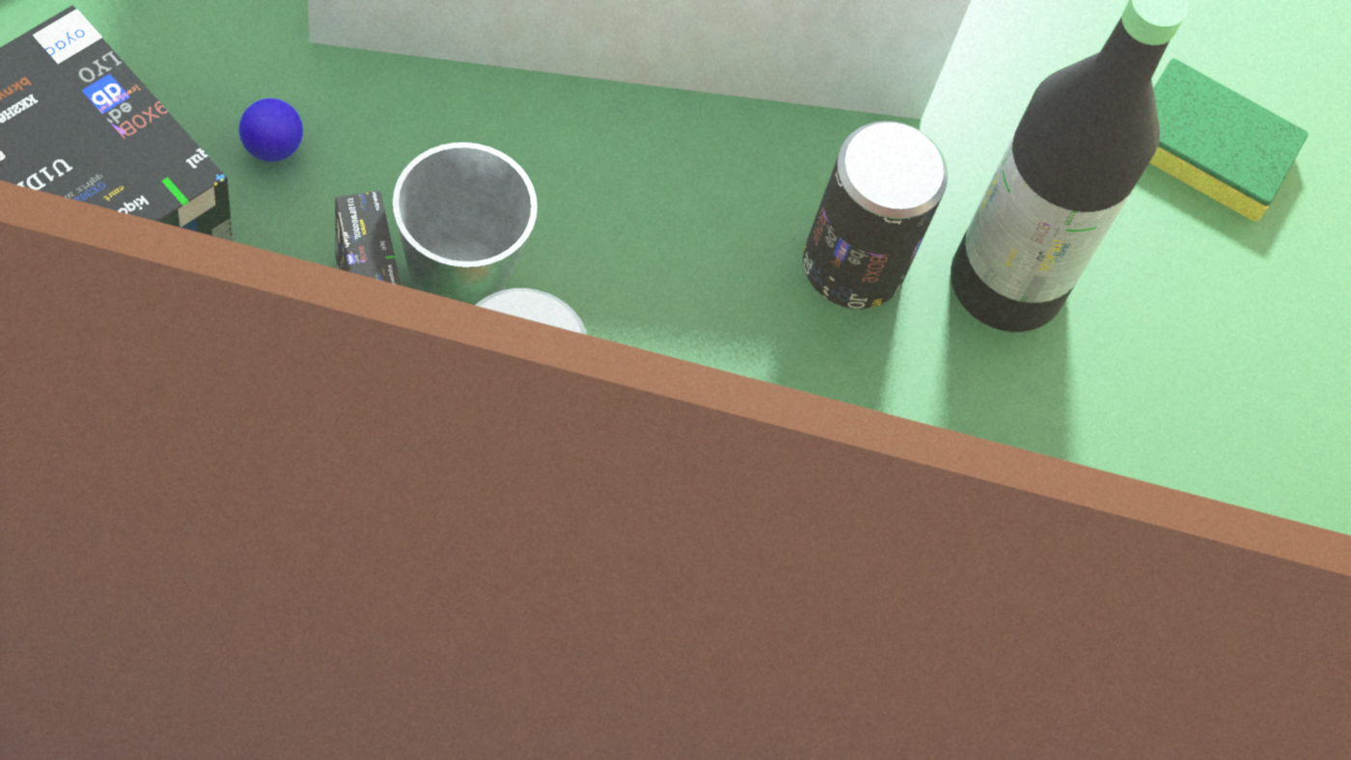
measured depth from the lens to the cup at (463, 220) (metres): 1.39
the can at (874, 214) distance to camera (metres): 1.32
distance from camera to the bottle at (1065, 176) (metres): 1.27
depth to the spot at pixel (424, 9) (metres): 1.42
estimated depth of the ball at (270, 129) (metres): 1.38
